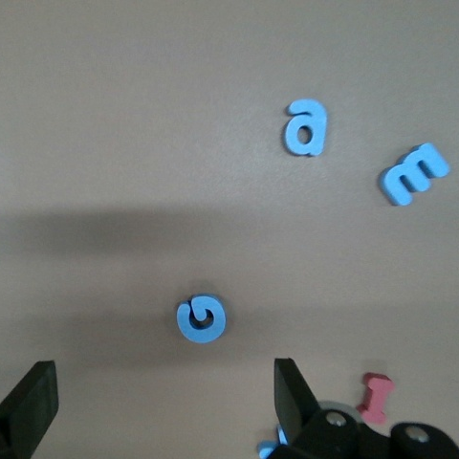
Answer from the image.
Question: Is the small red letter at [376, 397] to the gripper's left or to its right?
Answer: Right.

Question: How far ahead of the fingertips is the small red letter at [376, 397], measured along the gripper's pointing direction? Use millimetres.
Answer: About 71 mm.

